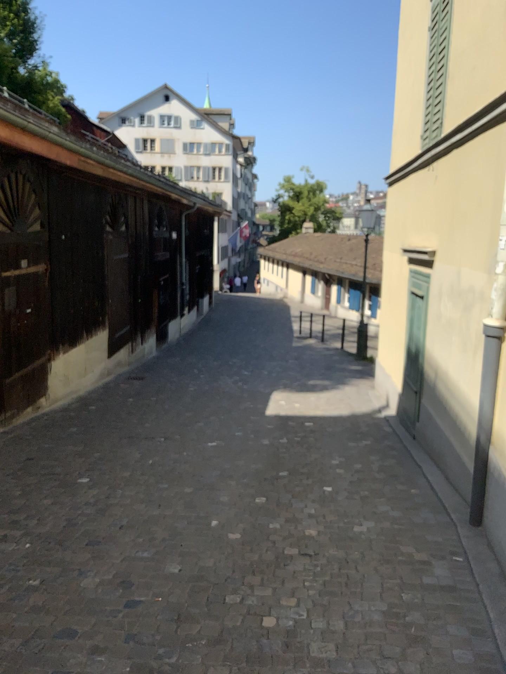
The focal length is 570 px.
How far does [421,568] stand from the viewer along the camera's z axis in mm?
3234

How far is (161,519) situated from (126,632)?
144 cm

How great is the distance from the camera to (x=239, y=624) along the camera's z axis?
8.81 feet

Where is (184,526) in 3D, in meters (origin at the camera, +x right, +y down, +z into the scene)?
(-0.48, 1.32, 3.90)

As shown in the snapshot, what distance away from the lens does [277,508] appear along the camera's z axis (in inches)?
168

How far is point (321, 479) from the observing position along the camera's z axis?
495 cm

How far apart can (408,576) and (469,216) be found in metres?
2.77

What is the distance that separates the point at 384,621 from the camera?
2689mm

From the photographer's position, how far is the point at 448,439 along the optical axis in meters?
4.64

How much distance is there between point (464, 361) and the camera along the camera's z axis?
432 centimetres

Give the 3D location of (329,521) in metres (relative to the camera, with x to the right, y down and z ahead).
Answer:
(0.53, 1.31, 3.98)

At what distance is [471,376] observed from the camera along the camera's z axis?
4.11m

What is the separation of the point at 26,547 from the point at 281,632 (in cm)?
181

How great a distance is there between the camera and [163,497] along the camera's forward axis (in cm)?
448

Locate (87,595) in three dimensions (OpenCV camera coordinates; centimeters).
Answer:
(-86, 134, 293)
